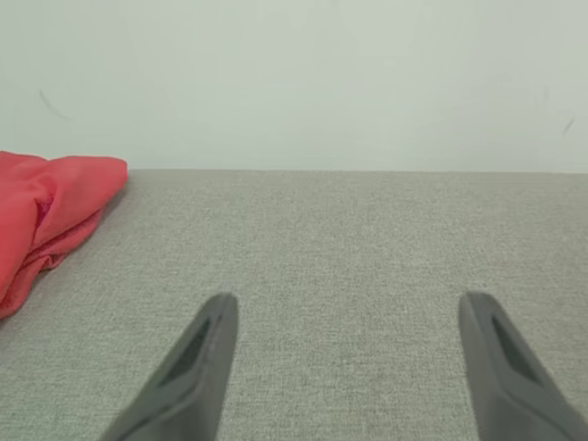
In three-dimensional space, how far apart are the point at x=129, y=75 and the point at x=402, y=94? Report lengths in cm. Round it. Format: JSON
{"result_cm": 30}
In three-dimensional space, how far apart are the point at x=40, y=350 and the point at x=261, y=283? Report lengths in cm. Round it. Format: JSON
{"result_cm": 12}
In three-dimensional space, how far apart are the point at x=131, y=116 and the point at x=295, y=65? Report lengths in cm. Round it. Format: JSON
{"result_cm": 19}
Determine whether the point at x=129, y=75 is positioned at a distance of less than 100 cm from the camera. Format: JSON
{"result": true}
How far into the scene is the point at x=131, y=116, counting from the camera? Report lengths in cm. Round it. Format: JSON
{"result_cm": 65}
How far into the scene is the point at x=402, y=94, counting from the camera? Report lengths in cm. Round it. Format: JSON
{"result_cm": 62}
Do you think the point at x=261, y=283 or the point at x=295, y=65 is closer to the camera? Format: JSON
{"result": "point at x=261, y=283"}
